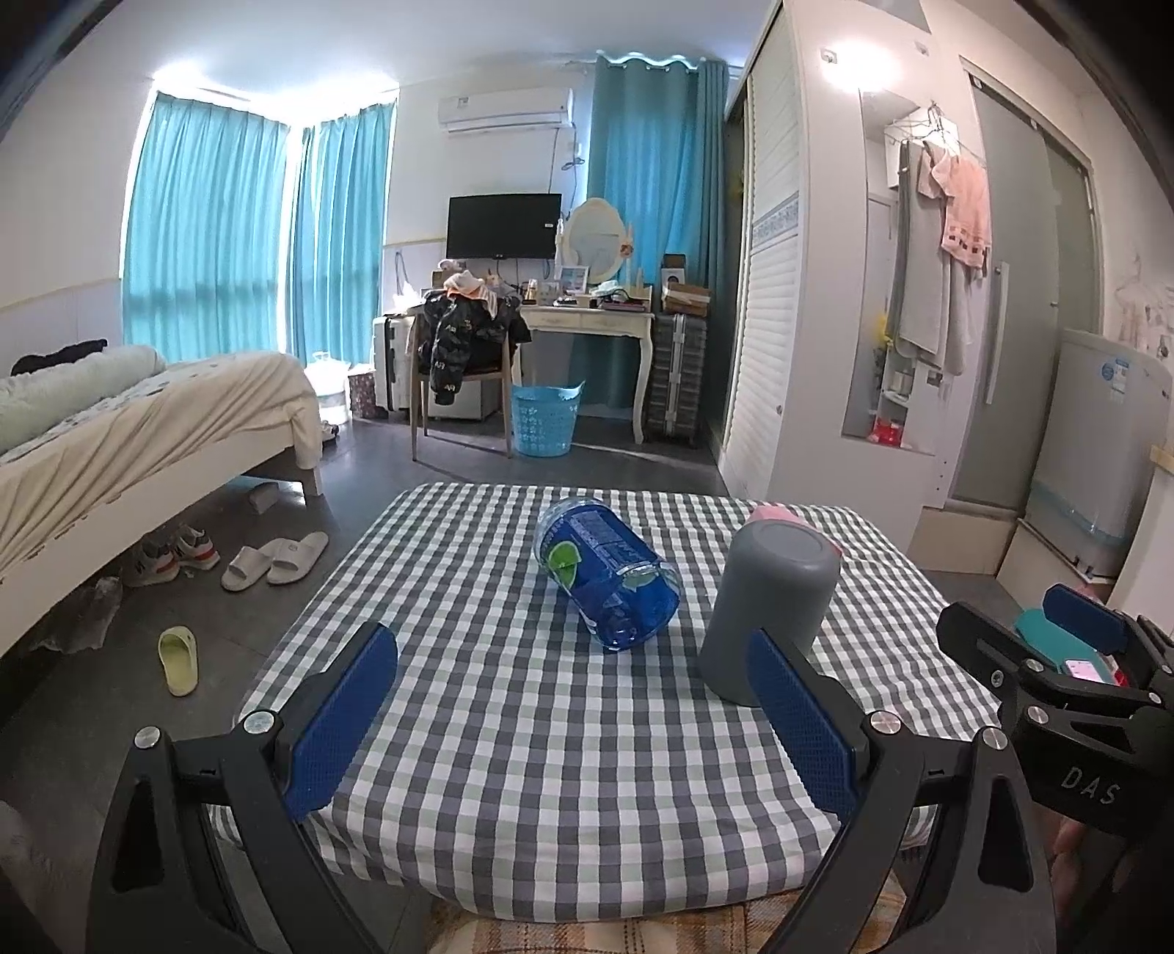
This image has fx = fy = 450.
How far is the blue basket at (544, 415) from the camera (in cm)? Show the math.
Actual span ~ 30.9 cm
Edges: (512, 420), (575, 420)
Span in pixels = 575 - 512 = 63 px
Distance from the camera = focal length * actual span / span in pixels = 450 * 30.9 / 63 = 220.7 cm
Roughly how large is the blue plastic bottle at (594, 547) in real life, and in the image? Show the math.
Actual span ~ 12.2 cm
Edges: (560, 501), (656, 632)
Span in pixels = sqrt((656 - 560)**2 + (632 - 501)**2) = 162 px
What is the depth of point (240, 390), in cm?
115.9
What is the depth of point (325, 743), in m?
0.07
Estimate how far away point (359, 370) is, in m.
2.76
